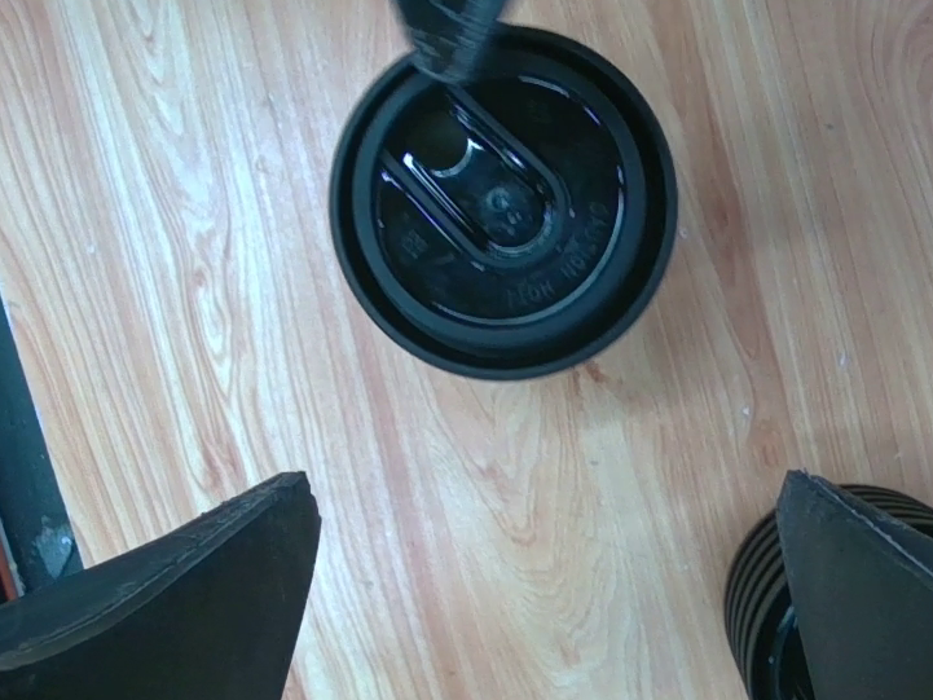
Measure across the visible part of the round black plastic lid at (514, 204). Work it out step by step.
Actual size ≈ 8.4 cm
Edges: (341, 259), (669, 156)
Size in pixels = √((669 − 341)² + (259 − 156)²) = 344 px
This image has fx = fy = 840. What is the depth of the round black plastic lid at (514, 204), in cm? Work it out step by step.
Distance = focal length × actual size / size in pixels = 840 × 8.4 / 344 = 20.5 cm
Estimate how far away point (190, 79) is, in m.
0.30
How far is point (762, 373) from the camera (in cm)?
30.9
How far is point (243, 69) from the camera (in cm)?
30.1
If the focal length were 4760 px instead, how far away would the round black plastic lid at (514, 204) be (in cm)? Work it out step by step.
Distance = focal length × actual size / size in pixels = 4760 × 8.4 / 344 = 116.2 cm
